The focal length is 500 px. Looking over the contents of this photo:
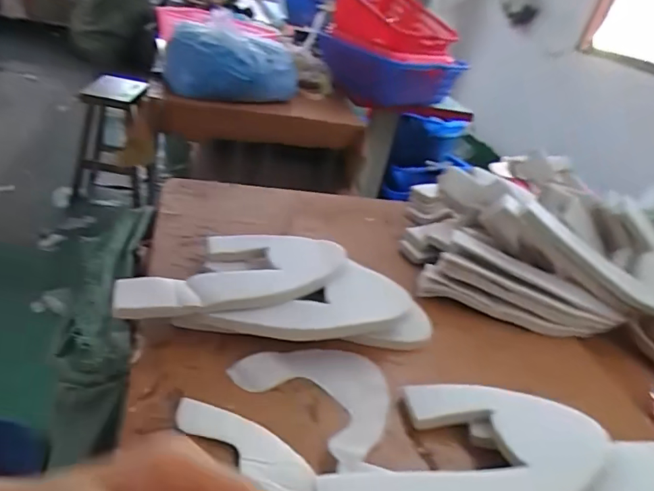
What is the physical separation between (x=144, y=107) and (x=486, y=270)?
3.594 feet

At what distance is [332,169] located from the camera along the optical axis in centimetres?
169.5

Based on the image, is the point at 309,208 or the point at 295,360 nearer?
the point at 295,360

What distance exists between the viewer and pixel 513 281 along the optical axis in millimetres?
806

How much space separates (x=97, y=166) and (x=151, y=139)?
0.59 metres

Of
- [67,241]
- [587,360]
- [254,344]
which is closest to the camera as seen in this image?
[254,344]

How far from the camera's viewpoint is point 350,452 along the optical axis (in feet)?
1.74

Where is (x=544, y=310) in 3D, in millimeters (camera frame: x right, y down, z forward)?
(339, 101, 795)

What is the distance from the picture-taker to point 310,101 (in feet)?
5.38

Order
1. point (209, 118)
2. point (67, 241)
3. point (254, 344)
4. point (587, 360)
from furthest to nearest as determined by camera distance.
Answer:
point (67, 241), point (209, 118), point (587, 360), point (254, 344)

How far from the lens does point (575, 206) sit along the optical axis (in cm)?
88.4

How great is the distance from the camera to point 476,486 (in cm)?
49.3

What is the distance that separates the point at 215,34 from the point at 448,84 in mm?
850

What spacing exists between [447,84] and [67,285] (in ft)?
4.87

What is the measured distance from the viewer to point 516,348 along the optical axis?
77.3 centimetres

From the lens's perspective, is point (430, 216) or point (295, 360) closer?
point (295, 360)

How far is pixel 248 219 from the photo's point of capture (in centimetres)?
92.7

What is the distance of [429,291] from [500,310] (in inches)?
4.47

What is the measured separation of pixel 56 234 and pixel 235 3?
151.0 cm

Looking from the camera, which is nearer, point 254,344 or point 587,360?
point 254,344

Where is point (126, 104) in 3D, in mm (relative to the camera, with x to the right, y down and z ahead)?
(-734, -514, 1786)

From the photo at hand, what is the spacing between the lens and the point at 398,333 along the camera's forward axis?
2.311 feet

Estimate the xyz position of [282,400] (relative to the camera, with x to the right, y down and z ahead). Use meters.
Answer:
(-0.054, 0.184, 0.589)
